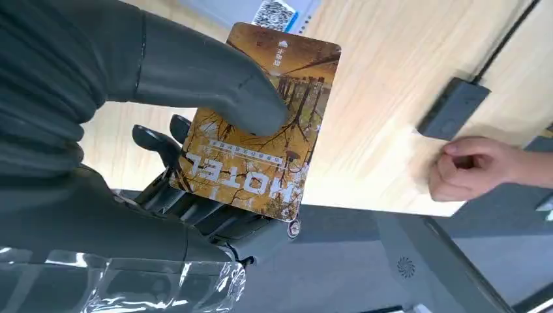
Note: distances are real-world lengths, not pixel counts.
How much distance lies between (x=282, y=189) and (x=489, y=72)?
31.6 centimetres

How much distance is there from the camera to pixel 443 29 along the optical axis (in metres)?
0.254

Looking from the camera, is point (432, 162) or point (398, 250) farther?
point (398, 250)

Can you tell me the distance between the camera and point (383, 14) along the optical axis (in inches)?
8.92

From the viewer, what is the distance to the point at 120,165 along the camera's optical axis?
0.807 ft

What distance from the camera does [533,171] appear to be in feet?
1.176

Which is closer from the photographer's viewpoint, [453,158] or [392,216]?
[453,158]

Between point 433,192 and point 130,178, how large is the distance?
1.244 ft

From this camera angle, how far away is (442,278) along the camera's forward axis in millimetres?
1137

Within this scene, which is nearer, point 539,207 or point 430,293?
point 430,293

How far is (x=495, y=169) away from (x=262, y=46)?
378mm

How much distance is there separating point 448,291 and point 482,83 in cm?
107.4

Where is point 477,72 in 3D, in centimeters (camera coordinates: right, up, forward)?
(21.6, 9.3, 30.2)

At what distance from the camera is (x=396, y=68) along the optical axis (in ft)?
0.873

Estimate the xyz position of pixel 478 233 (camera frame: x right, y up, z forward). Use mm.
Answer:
(1874, -690, 2597)

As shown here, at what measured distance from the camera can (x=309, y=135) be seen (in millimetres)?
117

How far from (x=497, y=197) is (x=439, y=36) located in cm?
259.8

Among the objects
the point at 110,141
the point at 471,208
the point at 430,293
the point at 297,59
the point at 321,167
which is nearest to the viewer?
the point at 297,59

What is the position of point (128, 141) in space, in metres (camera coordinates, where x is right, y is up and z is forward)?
(-0.123, 0.015, 0.234)

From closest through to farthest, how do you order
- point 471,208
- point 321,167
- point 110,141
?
point 110,141 → point 321,167 → point 471,208

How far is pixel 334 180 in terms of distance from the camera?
34.8cm

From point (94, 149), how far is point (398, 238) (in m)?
1.386

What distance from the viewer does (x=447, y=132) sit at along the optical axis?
327 millimetres
